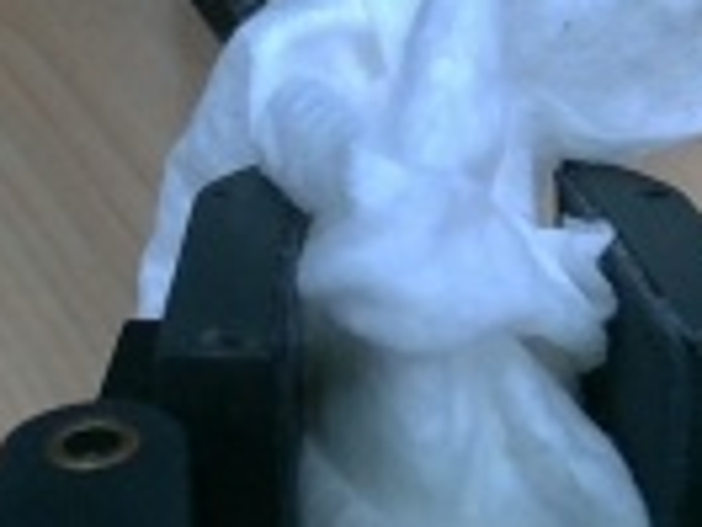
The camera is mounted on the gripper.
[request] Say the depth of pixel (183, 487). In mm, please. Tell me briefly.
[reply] Roughly 67 mm.
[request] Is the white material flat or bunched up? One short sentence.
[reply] It is bunched up.
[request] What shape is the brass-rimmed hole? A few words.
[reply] Round, like a ring
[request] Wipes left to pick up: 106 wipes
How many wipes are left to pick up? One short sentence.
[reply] There are 106 wipes left to pick up.
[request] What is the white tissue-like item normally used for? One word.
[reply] Wiping
